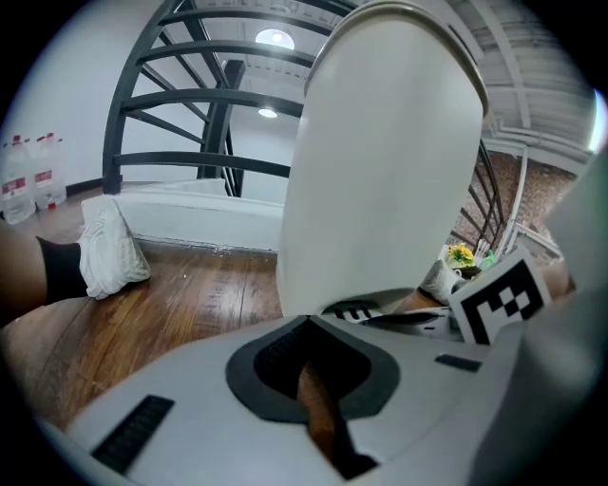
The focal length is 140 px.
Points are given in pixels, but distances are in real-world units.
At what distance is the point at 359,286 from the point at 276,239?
0.276m

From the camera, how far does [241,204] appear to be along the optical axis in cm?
39.2

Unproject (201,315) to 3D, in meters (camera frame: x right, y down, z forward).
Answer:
(-0.140, 0.097, 0.157)

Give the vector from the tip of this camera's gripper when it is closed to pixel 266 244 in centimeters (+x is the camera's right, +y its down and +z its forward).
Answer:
(-10.8, -5.2, 24.9)

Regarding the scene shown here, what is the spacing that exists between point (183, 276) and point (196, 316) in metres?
0.095

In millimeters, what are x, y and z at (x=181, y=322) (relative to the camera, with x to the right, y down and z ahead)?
(-159, 101, 137)

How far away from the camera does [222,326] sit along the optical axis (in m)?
0.156

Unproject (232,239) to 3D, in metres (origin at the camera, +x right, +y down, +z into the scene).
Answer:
(-0.180, -0.010, 0.330)

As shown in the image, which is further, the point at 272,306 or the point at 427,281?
the point at 427,281

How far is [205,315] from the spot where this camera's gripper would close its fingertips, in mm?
158

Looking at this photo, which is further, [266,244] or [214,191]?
[214,191]

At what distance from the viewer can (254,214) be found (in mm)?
326

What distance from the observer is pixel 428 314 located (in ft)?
0.384

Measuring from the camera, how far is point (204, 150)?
0.867 metres

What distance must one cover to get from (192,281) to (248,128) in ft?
12.655

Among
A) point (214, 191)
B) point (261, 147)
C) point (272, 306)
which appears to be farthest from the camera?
point (261, 147)

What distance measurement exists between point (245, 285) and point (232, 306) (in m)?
0.052

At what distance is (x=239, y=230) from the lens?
328 millimetres

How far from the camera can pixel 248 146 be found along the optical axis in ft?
9.272

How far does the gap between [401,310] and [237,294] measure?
329 millimetres

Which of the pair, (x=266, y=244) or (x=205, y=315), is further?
(x=266, y=244)

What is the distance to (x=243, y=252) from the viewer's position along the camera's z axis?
1.094ft

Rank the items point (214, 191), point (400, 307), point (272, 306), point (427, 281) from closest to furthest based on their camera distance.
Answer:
point (272, 306), point (400, 307), point (427, 281), point (214, 191)

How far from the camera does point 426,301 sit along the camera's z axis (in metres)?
0.306

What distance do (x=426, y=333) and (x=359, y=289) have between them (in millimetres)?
72

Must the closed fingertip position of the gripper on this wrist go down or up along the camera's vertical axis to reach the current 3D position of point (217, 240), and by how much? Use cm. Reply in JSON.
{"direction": "up", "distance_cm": 6.1}

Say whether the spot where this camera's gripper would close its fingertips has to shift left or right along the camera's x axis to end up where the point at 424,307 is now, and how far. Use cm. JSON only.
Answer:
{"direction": "right", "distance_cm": 28.9}
